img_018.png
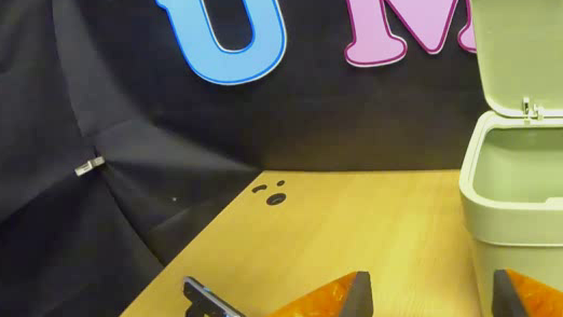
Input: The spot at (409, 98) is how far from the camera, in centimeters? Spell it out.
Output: Sixty centimetres.
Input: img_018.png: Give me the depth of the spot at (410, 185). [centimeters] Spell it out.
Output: Seventy centimetres.
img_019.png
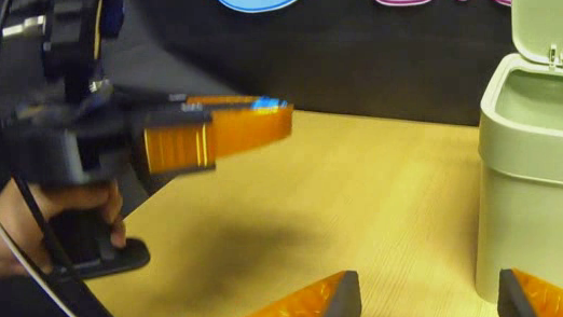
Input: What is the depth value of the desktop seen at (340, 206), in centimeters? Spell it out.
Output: Fifty-six centimetres.
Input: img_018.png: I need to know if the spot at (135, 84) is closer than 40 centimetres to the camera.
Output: No.
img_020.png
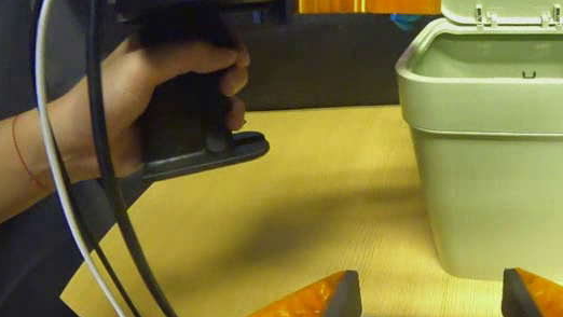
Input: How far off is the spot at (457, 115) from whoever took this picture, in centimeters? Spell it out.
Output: Twenty-one centimetres.
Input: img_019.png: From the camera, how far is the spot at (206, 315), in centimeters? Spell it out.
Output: Forty-four centimetres.
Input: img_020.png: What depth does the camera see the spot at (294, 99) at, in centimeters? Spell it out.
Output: Eighty-three centimetres.
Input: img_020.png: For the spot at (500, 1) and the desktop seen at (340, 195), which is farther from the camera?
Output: The desktop seen at (340, 195).
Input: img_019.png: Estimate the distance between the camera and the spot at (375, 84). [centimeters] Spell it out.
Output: Seventy centimetres.
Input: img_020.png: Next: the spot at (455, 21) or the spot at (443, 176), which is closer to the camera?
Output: The spot at (443, 176).
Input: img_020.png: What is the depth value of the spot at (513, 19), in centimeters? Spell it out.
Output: Twenty-eight centimetres.
